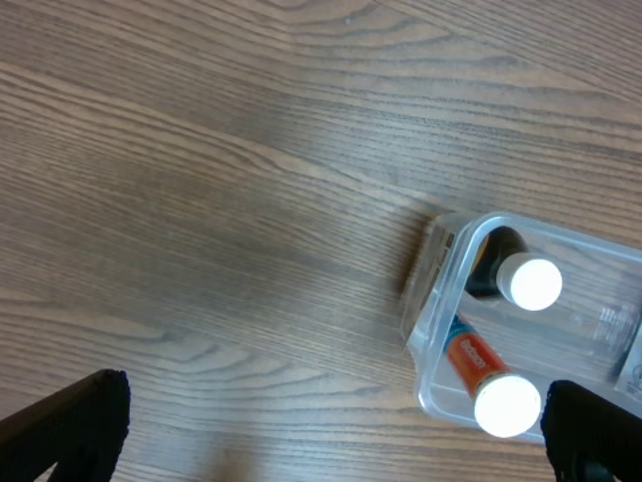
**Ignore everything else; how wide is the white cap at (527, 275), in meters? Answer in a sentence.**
Width-wise, the white cap at (527, 275) comes in at 0.035 m.

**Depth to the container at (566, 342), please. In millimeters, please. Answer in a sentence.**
The container at (566, 342) sits 377 mm from the camera.

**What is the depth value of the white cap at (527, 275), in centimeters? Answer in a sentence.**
The white cap at (527, 275) lies at roughly 23.8 cm from the camera.

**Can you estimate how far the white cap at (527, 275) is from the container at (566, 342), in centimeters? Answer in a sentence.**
The vector from the container at (566, 342) to the white cap at (527, 275) has a length of 18.2 cm.

